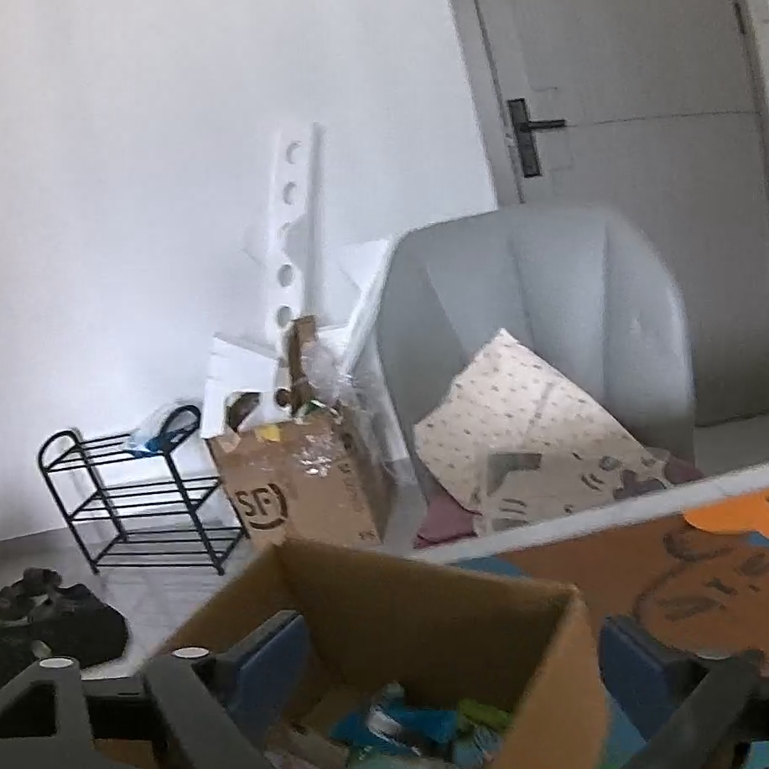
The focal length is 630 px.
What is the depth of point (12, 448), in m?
1.987
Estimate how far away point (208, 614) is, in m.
0.258
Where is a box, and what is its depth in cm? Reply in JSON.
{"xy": [306, 476], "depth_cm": 166.5}
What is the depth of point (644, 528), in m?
0.414
